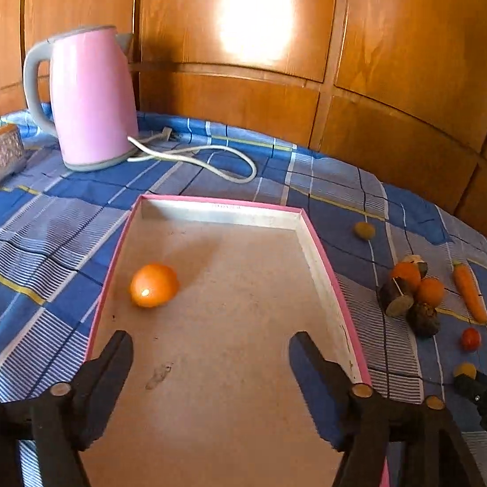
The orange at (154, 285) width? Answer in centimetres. around 4.0 centimetres
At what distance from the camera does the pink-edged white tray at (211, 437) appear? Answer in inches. around 5.9 inches
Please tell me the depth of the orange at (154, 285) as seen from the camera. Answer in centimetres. around 20.5 centimetres
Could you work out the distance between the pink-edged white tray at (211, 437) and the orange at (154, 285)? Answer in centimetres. around 11.8 centimetres
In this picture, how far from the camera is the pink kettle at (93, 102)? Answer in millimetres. around 336 millimetres
